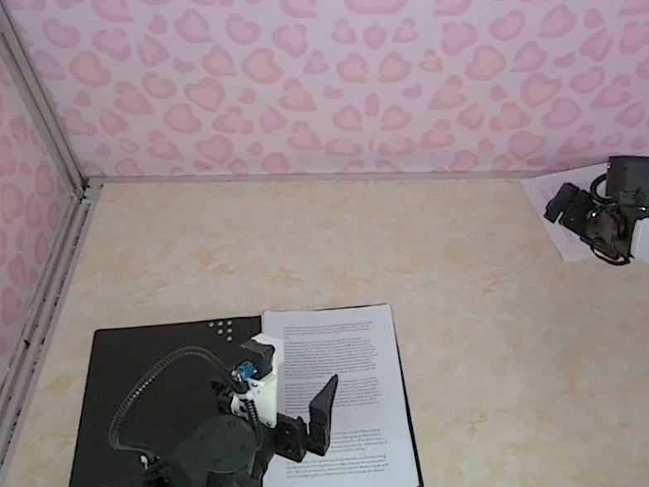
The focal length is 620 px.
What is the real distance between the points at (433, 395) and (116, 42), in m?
0.77
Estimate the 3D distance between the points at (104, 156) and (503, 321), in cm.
82.2
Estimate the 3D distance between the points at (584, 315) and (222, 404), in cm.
64.6
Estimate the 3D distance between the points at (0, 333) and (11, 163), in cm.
28.8
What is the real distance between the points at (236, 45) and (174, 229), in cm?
36.0
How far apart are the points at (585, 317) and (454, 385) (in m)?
0.26
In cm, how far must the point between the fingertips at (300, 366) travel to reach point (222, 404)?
11.0
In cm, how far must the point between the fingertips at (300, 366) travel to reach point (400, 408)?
24.4
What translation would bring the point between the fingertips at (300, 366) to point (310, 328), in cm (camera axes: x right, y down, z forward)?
-0.2, -0.5, 26.5
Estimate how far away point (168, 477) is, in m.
0.58
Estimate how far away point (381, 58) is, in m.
1.07
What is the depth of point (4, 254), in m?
1.03
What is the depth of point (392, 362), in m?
0.96
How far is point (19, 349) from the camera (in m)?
1.05
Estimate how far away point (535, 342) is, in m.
1.00
